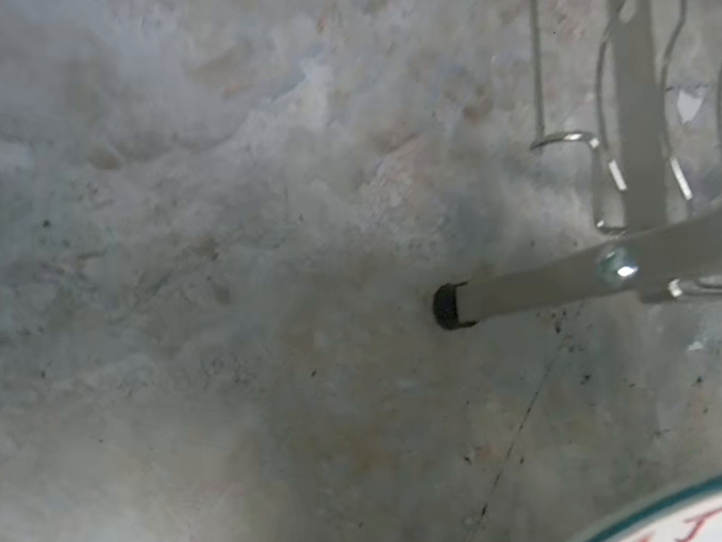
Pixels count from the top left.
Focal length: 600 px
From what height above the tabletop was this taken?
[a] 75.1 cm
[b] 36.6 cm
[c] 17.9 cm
[c] 17.9 cm
